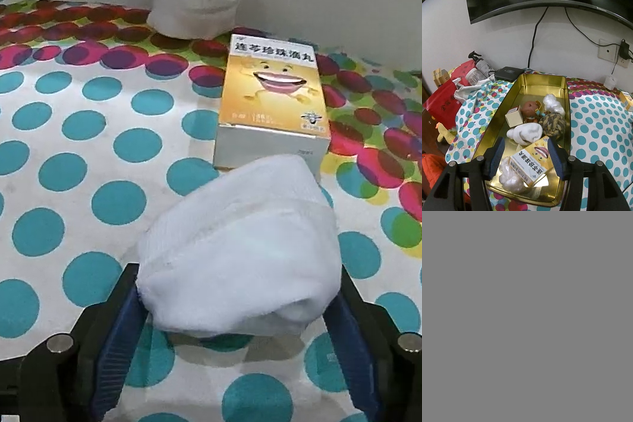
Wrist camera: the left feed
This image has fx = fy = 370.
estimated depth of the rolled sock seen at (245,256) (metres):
0.091
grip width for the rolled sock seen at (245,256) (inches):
2.3
